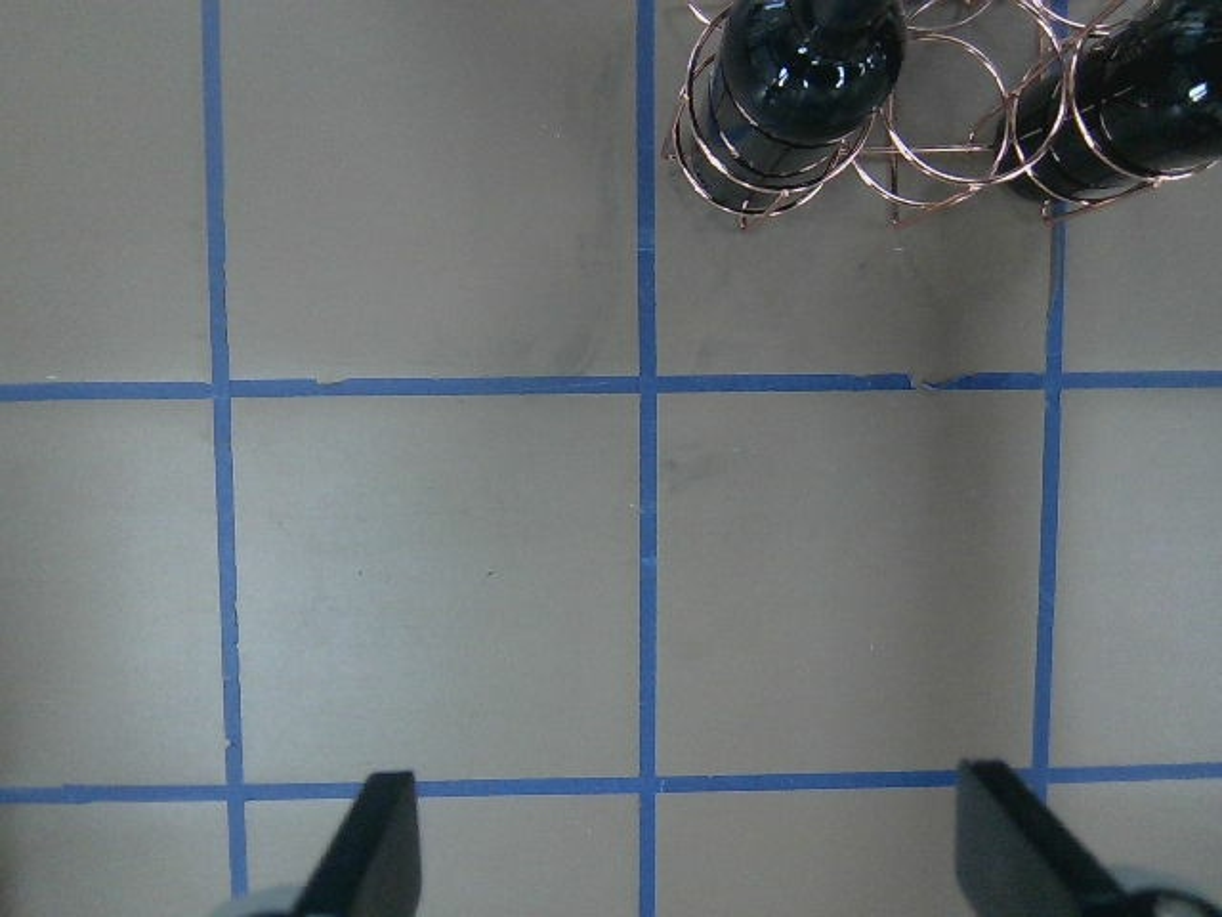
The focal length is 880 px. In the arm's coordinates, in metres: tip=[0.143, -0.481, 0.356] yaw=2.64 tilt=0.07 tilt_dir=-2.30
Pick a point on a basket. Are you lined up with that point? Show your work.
Basket: at (919, 165)
Spot straight below the gripper: (627, 543)
Gap right in the image ≈ 0.155 m
Gap up in the image ≈ 0.205 m
Image right, in the arm's axes = (cos(yaw), sin(yaw)) = (cos(2.64), sin(2.64)) = (-0.877, 0.481)
Image up, in the arm's axes = (-sin(yaw), cos(yaw)) = (-0.481, -0.877)
Move = gap right × image right + gap up × image up = 0.155 × (-0.877, 0.481) + 0.205 × (-0.481, -0.877) = (-0.235, -0.105) m
Target = tip + move = (0.143, -0.481) + (-0.235, -0.105) = (-0.092, -0.586) m
Length of the move = √((-0.235)² + (-0.105)²) = 0.257 m
Lined up (within 0.02 m)? 0.257 ≥ 0.02, so no
